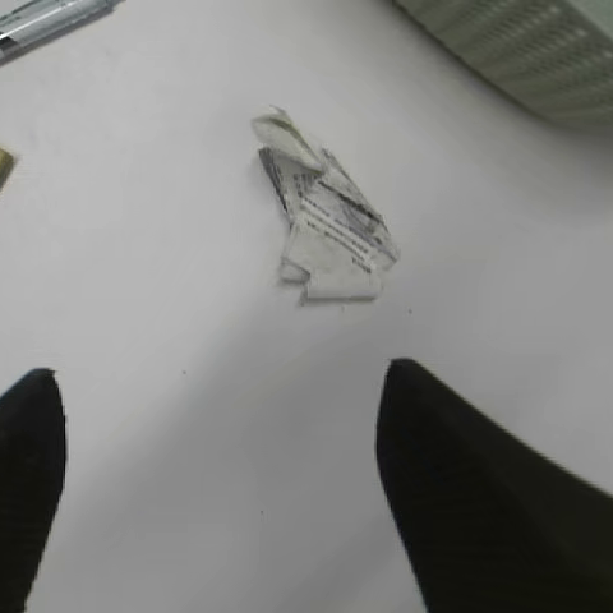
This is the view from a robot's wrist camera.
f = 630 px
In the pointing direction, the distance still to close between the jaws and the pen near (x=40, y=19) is 0.176 m.
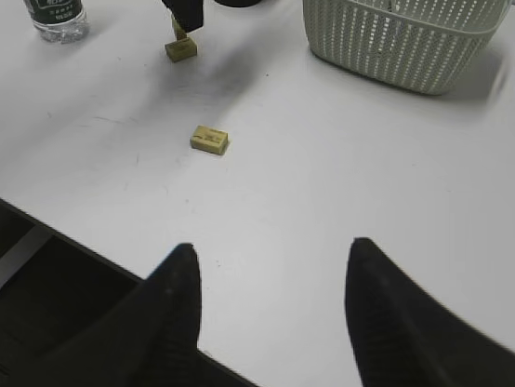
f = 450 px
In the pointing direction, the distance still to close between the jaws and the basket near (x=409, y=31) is 0.356 m.
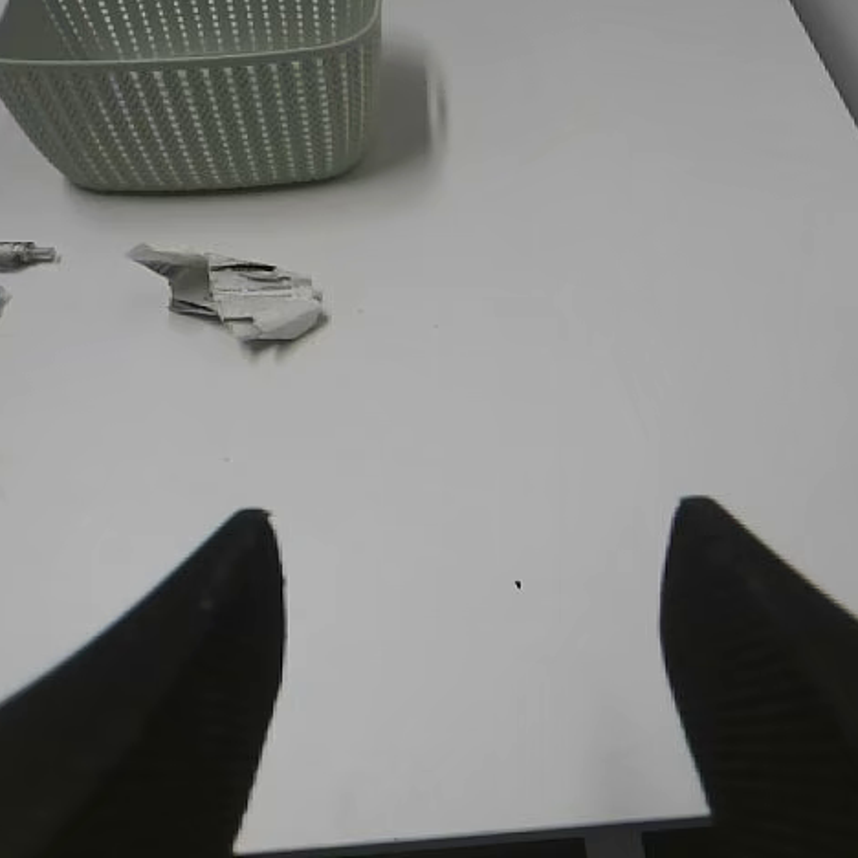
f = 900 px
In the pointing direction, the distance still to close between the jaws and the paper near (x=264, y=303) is 0.326 m.
